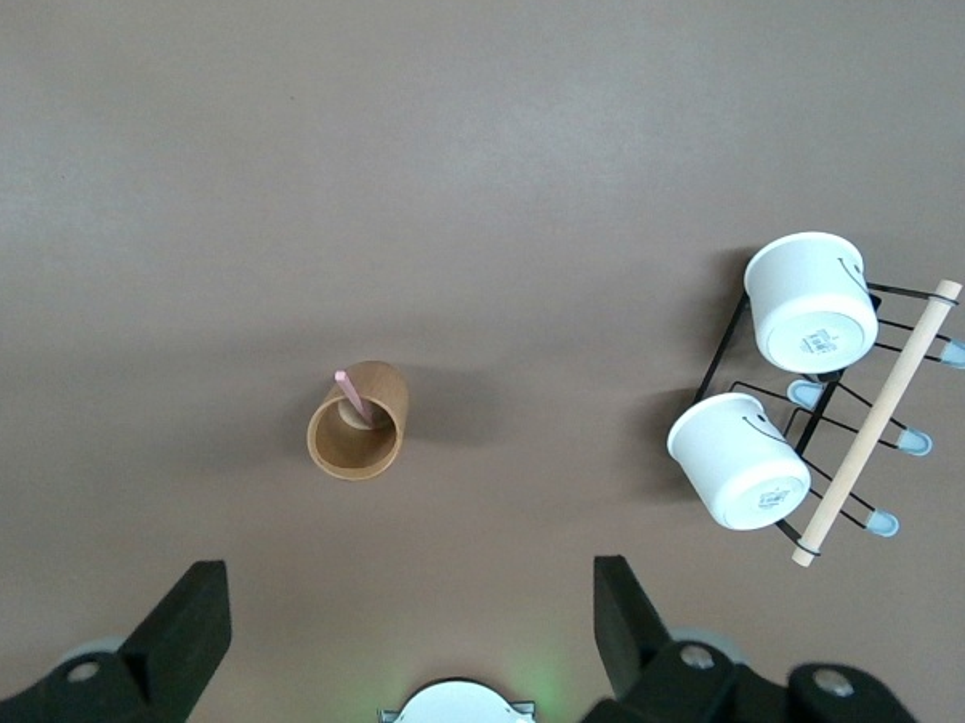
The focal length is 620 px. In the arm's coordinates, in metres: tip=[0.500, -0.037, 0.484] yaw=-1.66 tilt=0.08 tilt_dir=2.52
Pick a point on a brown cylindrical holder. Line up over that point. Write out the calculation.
Brown cylindrical holder: at (350, 449)
Going straight down, the gripper lands at: (459, 313)
Gap right in the image ~ -0.104 m
Gap up in the image ~ -0.121 m
Image right, in the arm's axes = (cos(yaw), sin(yaw)) = (cos(-1.66), sin(-1.66)) = (-0.089, -0.996)
Image up, in the arm's axes = (-sin(yaw), cos(yaw)) = (0.996, -0.089)
Move = gap right * image right + gap up * image up = -0.104 * (-0.089, -0.996) + (-0.121) * (0.996, -0.089) = (-0.111, 0.114) m
New position = tip + move = (0.500, -0.037) + (-0.111, 0.114) = (0.389, 0.077) m
Length of the move = sqrt((-0.111)**2 + 0.114**2) = 0.159 m
Already lined up (within 0.02 m)? 0.159 >= 0.02, so no
